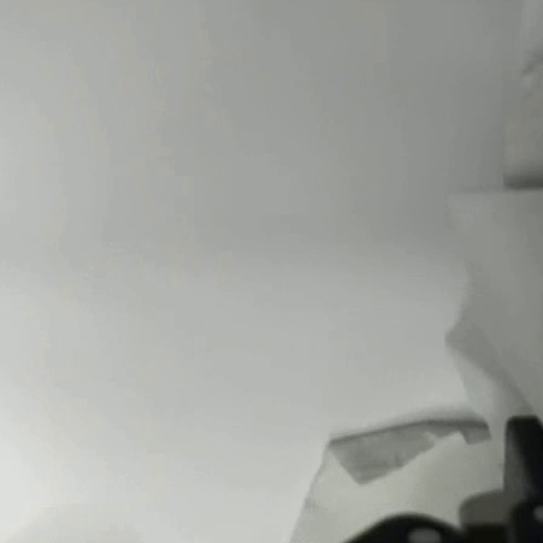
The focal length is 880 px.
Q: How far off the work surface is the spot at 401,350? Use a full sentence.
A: Relative to the work surface, the height of the spot at 401,350 is 0 centimeters.
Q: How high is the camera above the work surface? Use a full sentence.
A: The lens's height over the work surface is 20 centimeters.
